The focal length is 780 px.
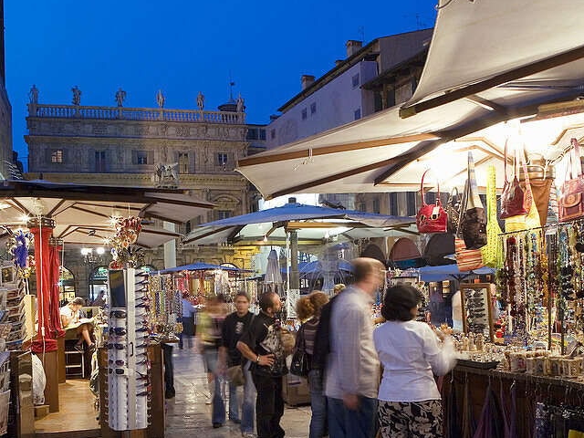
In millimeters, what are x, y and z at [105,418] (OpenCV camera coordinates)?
(-1794, 1915, 7434)

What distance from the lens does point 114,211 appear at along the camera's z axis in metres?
9.62

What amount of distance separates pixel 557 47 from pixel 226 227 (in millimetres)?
7565

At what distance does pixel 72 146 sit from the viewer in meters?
52.2

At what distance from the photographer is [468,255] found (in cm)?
653

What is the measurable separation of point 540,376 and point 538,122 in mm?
2073

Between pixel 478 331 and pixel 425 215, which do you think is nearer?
pixel 478 331

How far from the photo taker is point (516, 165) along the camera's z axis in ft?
19.2

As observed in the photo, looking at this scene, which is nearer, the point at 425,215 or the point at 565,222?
the point at 565,222

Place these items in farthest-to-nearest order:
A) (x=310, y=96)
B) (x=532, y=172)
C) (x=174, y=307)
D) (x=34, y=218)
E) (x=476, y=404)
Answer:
1. (x=310, y=96)
2. (x=174, y=307)
3. (x=34, y=218)
4. (x=532, y=172)
5. (x=476, y=404)

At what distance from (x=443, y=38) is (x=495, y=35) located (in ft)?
0.94

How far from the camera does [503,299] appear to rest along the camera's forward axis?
557 cm

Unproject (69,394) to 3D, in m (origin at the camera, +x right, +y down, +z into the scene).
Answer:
(-2.74, 2.16, 9.50)

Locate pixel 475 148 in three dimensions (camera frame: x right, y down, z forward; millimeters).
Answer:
(1516, -585, 6480)

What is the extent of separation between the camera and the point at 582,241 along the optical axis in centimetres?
478

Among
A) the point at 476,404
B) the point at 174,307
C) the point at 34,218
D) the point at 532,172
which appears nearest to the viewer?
the point at 476,404

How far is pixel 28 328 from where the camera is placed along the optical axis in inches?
331

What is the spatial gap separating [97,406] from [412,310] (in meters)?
4.75

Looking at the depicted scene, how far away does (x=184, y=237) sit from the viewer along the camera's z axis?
38.3 ft

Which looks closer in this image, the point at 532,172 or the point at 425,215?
the point at 532,172

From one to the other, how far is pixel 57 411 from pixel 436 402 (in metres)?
5.03

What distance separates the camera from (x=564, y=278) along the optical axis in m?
4.87

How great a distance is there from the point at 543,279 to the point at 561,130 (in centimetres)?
146
